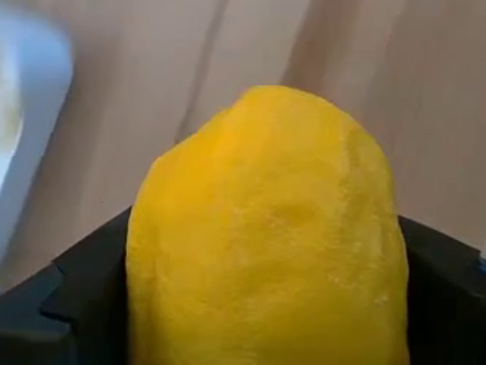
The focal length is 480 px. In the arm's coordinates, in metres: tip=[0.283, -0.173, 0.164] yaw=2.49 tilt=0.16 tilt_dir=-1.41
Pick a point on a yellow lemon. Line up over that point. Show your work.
Yellow lemon: at (264, 240)
Spot straight below the gripper: (245, 226)
Offset right in the picture ≈ 0.003 m
Offset up in the picture ≈ 0.014 m (measured parallel to the ground, though from here the point appears below the landing spot)
Picture right, in the arm's axes = (cos(yaw), sin(yaw)) = (cos(2.49), sin(2.49)) = (-0.795, 0.606)
Picture up, in the arm's axes = (-sin(yaw), cos(yaw)) = (-0.606, -0.795)
Move = offset right × picture right + offset up × picture up = 0.003 × (-0.795, 0.606) + 0.014 × (-0.606, -0.795) = (-0.011, -0.009) m
New position = tip + move = (0.283, -0.173) + (-0.011, -0.009) = (0.272, -0.182) m
Length of the move = √((-0.011)² + (-0.009)²) = 0.014 m
Already lined up (within 0.02 m)? 0.014 < 0.02, so yes
